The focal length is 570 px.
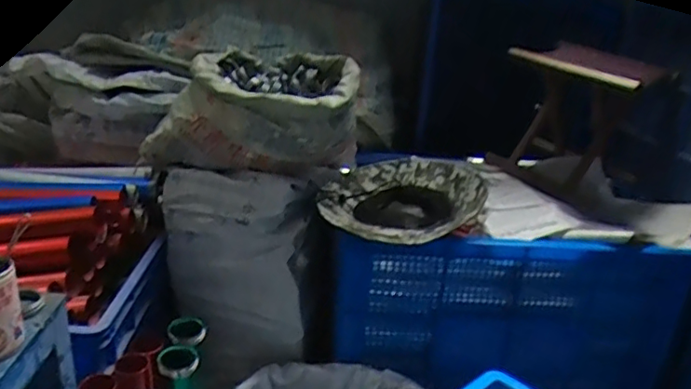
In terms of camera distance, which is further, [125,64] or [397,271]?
[125,64]

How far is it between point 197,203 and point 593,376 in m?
0.902

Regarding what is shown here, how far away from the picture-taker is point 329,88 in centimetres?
128.1

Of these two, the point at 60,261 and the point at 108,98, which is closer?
the point at 60,261

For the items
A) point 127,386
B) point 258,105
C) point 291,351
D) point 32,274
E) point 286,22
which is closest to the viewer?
point 127,386

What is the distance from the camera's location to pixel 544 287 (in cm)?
112.9

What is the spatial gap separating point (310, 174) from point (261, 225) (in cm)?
15.4

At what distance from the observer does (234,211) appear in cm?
117.0

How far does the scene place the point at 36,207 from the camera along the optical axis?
3.367 feet

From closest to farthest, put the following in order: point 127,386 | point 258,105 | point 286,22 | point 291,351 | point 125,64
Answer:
1. point 127,386
2. point 258,105
3. point 291,351
4. point 125,64
5. point 286,22

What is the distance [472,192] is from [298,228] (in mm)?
360

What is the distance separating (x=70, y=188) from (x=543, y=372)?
1051mm

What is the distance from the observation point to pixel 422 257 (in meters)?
1.113

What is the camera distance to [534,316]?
1.171m

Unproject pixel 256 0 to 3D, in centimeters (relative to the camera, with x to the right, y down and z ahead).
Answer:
(-25.7, -56.1, 163.9)

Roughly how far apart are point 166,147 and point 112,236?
0.700ft

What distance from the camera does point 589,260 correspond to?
1.072 meters

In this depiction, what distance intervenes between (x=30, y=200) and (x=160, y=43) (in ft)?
1.837

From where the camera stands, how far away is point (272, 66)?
137.7 centimetres

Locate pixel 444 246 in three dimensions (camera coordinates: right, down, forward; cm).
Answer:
(18.9, 9.8, 108.0)

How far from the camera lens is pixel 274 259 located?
1179 mm

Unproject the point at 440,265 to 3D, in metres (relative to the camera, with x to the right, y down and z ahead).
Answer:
(0.186, 0.141, 1.119)

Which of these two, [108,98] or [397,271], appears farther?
[108,98]
